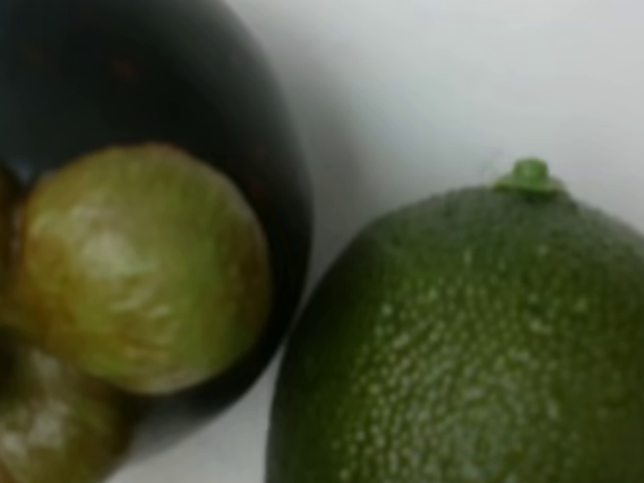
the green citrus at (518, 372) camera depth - 76 mm.
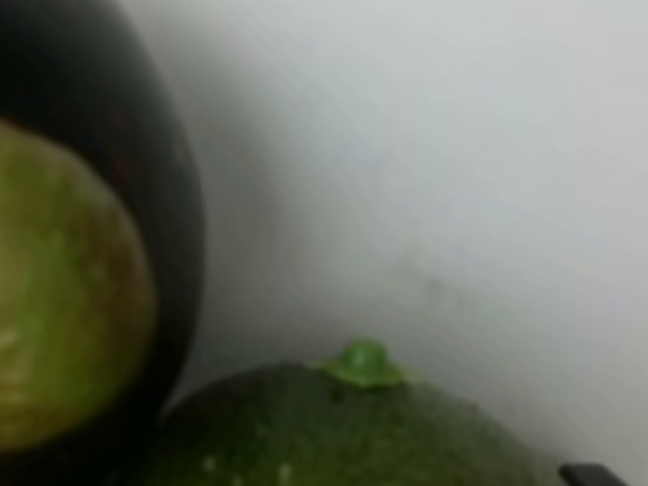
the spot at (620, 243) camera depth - 126 mm.
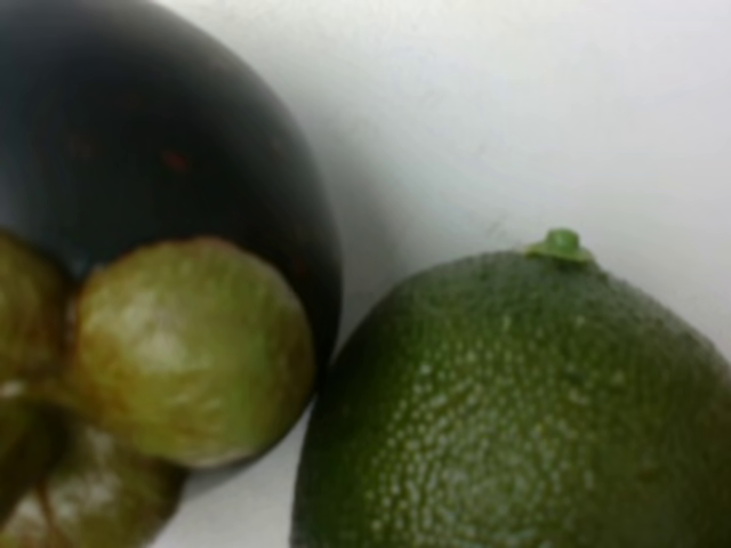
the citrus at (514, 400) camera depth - 69 mm.
